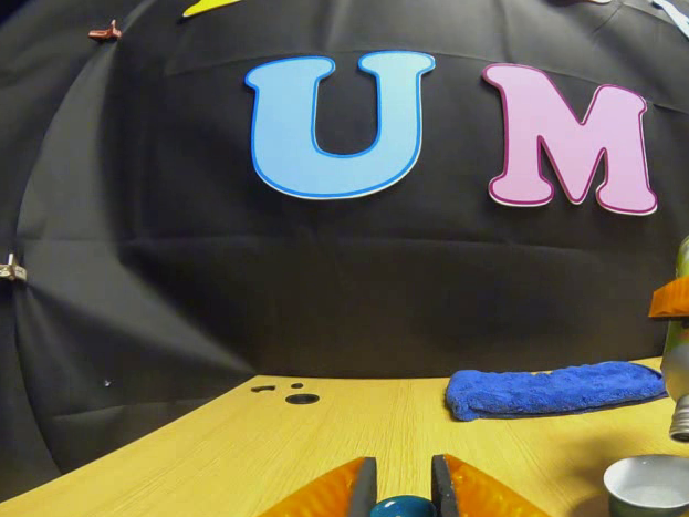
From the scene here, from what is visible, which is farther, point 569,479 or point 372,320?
point 372,320

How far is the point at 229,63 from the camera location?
588mm

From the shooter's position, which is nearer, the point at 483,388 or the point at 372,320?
the point at 483,388

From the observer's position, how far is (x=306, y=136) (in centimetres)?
57.3

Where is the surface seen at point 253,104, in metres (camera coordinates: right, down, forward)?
(-0.175, -0.320, 0.581)

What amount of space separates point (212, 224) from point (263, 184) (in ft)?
0.397

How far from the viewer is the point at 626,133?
0.490 m

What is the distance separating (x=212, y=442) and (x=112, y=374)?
0.383 m

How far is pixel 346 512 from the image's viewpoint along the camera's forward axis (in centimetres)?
8.2

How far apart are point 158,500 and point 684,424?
39.3 centimetres

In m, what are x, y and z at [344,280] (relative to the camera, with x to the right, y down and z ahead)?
(0.000, 0.042, 0.593)

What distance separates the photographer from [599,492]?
0.163 m

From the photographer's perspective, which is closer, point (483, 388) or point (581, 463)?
point (581, 463)

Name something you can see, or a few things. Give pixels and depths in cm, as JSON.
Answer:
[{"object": "open teacup", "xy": [658, 488], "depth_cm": 11.2}, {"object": "light wood-grain bench", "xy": [319, 445], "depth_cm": 33.3}]

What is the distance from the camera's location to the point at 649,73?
48.2 centimetres

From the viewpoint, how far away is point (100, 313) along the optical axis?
0.563 m

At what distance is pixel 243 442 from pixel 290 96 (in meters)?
0.603

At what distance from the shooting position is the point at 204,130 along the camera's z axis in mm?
593
